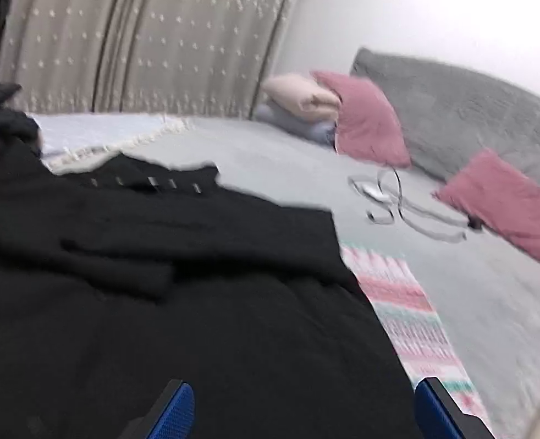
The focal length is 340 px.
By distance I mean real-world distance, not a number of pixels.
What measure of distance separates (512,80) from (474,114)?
318 millimetres

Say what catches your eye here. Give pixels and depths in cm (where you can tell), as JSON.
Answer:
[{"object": "grey headboard", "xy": [496, 125], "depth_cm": 135.5}, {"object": "cable", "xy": [391, 209]}]

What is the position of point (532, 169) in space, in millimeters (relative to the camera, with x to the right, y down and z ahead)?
(1152, -296, 1193)

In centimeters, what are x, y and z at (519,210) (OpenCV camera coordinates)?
(95.6, -8.7, 106.8)

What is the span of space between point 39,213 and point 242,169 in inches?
22.15

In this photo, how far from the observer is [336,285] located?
379 millimetres

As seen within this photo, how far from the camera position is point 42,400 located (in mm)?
158

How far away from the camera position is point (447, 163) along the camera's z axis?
1.513 meters

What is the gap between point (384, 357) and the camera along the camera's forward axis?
28.2 centimetres

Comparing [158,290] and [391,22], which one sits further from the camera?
[391,22]

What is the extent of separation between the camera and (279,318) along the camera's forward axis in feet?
0.982

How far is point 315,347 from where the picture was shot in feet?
0.910

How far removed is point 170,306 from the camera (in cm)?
28.6

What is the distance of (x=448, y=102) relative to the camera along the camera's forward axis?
1.558 metres

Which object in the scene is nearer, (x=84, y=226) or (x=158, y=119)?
(x=84, y=226)

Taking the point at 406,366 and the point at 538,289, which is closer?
the point at 406,366

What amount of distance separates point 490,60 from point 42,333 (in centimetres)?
204.3

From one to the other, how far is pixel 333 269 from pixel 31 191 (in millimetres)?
425
